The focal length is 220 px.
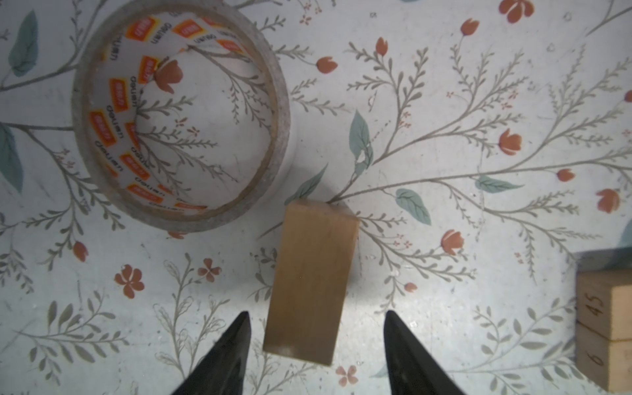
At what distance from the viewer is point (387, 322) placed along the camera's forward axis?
0.092 meters

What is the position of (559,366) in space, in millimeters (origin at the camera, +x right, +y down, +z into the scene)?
(129, 84, 118)

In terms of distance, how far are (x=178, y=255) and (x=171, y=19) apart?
10.4 centimetres

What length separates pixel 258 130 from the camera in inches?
4.45

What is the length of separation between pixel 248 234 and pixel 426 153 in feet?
0.326

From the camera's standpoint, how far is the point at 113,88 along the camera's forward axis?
3.94 inches

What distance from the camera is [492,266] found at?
4.52 inches

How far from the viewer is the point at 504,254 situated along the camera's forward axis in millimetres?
114

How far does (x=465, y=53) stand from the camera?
4.20 inches

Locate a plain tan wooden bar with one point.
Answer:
(311, 273)

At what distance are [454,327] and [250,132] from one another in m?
0.144

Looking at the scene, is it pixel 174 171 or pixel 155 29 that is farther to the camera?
pixel 174 171

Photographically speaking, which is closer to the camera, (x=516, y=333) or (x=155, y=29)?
(x=155, y=29)

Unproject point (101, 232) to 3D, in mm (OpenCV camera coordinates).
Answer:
(-117, 18, 121)

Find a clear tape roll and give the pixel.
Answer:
(282,113)

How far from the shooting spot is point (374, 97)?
0.110 metres

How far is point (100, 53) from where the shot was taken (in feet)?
0.295

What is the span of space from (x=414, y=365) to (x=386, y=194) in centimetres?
6.8
